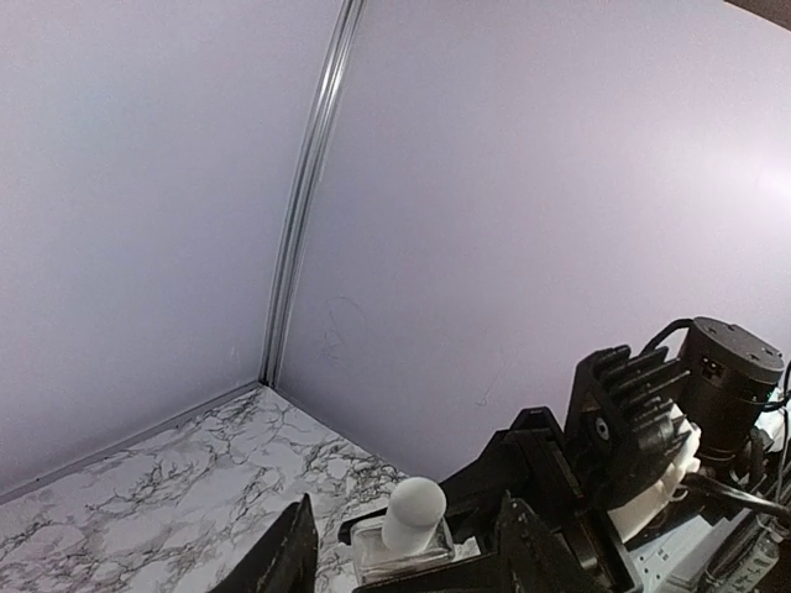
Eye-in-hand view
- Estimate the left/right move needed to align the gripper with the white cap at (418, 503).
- right: 0.3 centimeters
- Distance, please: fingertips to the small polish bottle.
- ~3.3 centimeters
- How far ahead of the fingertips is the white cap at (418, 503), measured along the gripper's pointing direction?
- ~1.3 centimeters
